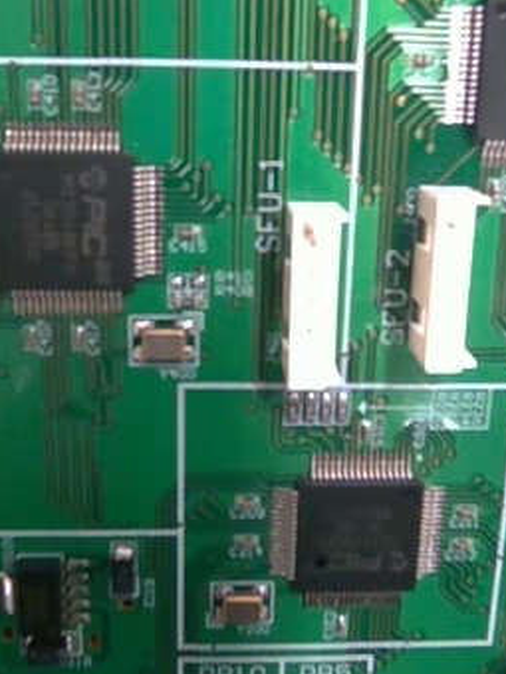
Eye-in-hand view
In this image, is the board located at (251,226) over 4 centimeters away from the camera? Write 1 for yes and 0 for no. 1
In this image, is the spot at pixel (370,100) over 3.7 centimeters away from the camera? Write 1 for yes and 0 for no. 1
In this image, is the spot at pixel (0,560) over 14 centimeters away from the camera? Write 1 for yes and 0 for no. 0
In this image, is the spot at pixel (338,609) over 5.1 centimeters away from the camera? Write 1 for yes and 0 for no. 1
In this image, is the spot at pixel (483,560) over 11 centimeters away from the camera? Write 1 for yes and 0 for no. 0
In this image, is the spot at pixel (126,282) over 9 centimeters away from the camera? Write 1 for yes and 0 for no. 0
